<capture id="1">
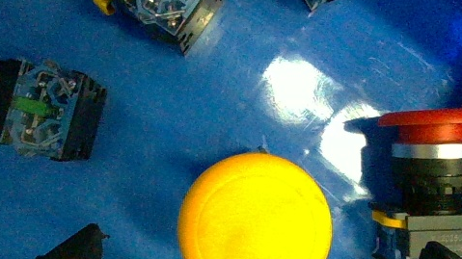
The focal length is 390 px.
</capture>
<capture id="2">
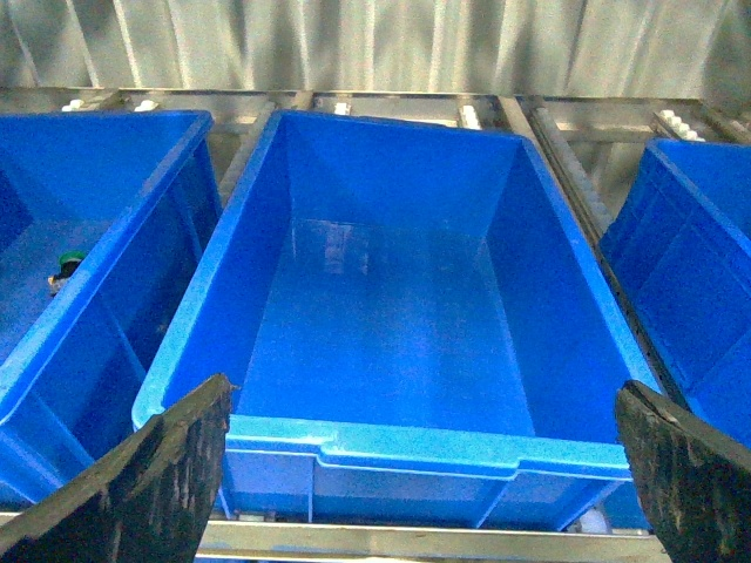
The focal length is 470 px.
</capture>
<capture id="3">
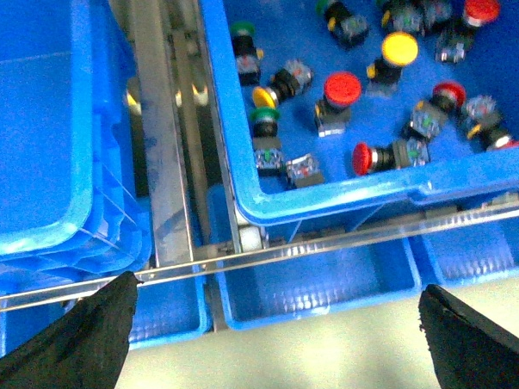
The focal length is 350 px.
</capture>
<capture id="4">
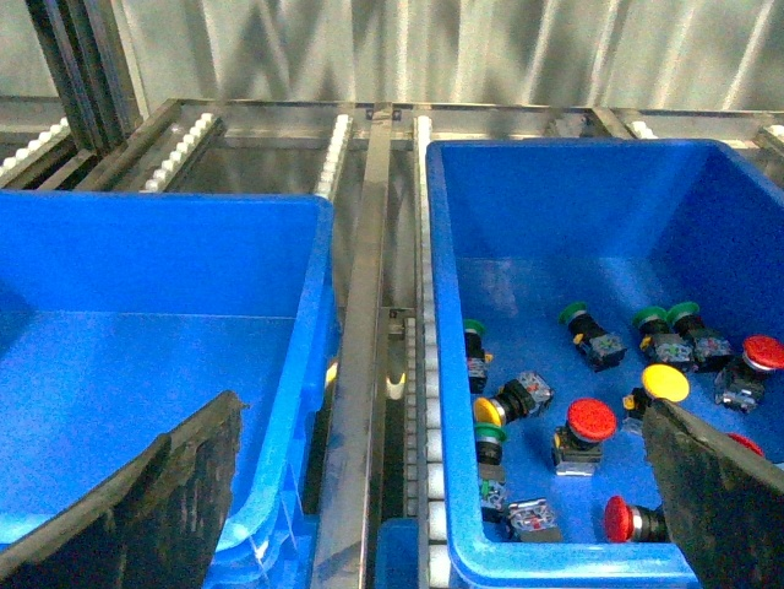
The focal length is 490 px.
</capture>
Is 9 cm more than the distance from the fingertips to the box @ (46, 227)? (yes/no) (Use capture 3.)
no

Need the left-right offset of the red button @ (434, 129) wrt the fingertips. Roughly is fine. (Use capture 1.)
6 cm to the right, roughly.

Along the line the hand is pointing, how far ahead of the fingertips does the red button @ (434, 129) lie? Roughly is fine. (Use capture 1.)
Something like 4 cm.

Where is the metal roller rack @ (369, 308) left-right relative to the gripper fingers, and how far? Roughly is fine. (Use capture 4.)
Probably 3 cm to the left.

